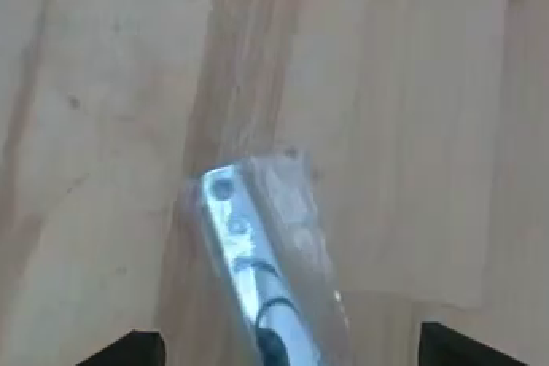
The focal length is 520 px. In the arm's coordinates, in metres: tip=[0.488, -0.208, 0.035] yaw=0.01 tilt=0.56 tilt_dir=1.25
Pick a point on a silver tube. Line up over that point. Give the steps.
Silver tube: at (274, 330)
Spot straight below the gripper: (265, 340)
Offset right in the image ≈ 0.002 m
Offset up in the image ≈ 0.003 m
Image right, in the arm's axes = (cos(yaw), sin(yaw)) = (cos(0.01), sin(0.01)) = (1.000, 0.010)
Image up, in the arm's axes = (-sin(yaw), cos(yaw)) = (-0.010, 1.000)
Move = offset right × image right + offset up × image up = 0.002 × (1.000, 0.010) + 0.003 × (-0.010, 1.000) = (0.002, 0.003) m
Target = tip + move = (0.488, -0.208) + (0.002, 0.003) = (0.490, -0.205) m
Distance to move = √(0.002² + 0.003²) = 0.004 m
Lined up before moving (within 0.02 m)? 0.004 < 0.02, so yes
